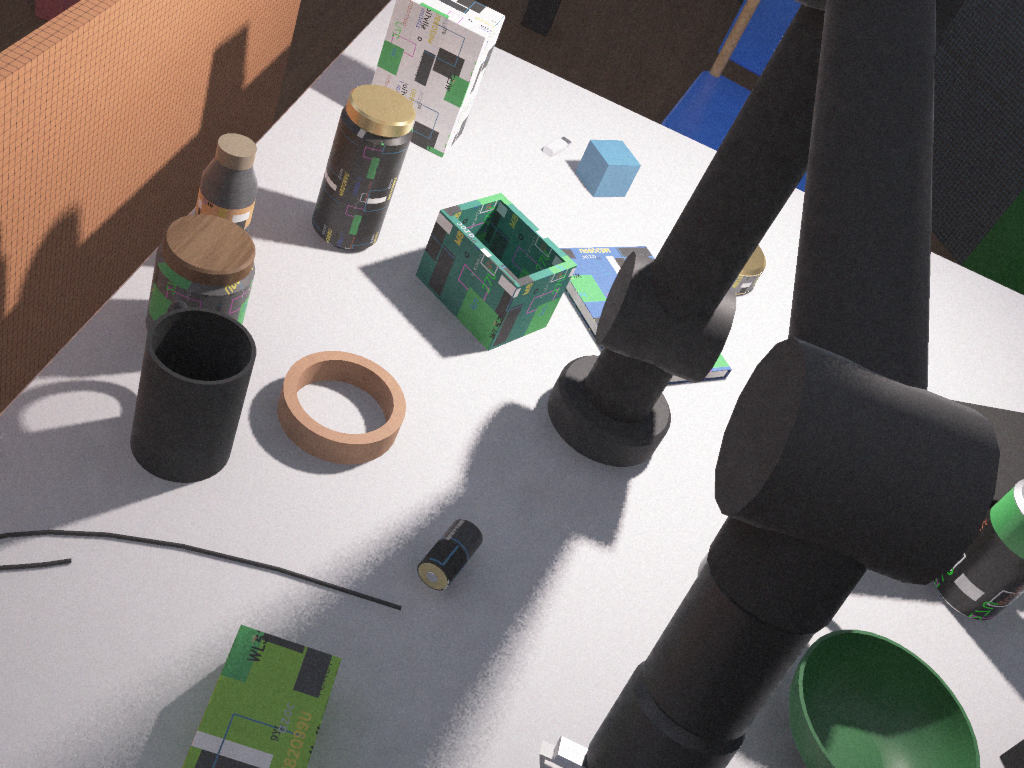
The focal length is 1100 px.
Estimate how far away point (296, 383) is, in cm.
83.2
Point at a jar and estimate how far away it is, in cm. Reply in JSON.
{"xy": [203, 267], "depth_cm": 78.1}
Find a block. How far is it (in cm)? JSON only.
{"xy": [607, 168], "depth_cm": 117.6}
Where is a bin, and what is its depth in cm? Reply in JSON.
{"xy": [485, 278], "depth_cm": 94.3}
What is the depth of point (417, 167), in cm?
112.7
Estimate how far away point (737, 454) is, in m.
0.467
